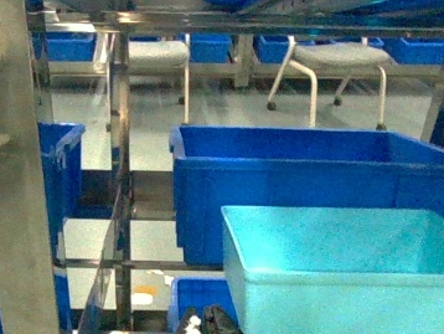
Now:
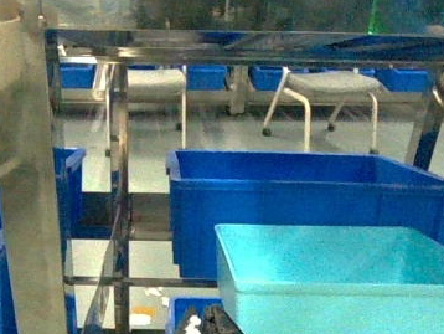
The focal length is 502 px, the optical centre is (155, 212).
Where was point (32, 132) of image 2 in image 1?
[13, 110]
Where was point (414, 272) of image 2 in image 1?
[435, 260]
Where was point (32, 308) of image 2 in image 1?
[20, 311]
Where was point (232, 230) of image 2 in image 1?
[239, 212]
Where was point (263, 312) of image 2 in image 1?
[273, 302]
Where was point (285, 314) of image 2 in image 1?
[298, 306]
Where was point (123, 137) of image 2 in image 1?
[124, 111]
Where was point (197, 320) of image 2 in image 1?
on the gripper
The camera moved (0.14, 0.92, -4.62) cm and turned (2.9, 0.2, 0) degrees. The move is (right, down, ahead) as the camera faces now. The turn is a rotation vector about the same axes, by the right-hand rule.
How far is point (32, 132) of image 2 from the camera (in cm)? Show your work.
Same point in image 1: (13, 110)
Lens distortion: small
With the camera's turn undone = (13, 110) rotated by (-2.9, -0.2, 0) degrees = (12, 136)
Shift in x = 12 - 32 = -20 px
Pixels from centre = 12 - 155 = -143 px
Depth = (focal length × move right - pixels from centre × move ahead) / shift = (502 × 0.14 - (-143) × (-4.62)) / (-20) = (70.28 - 660.66) / (-20) = -590.38 / (-20) = 29.5 cm
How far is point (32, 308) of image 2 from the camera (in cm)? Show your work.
Same point in image 1: (20, 311)
Lens distortion: small
With the camera's turn undone = (20, 311) rotated by (-2.9, -0.2, 0) degrees = (17, 338)
Shift in y = 338 - 308 = 30 px
Pixels from centre = 338 - 212 = 126 px
Depth = (focal length × move down - pixels from centre × move ahead) / shift = (502 × 0.92 - 126 × (-4.62)) / 30 = (461.84 - (-582.12)) / 30 = 1043.96 / 30 = 34.8 cm
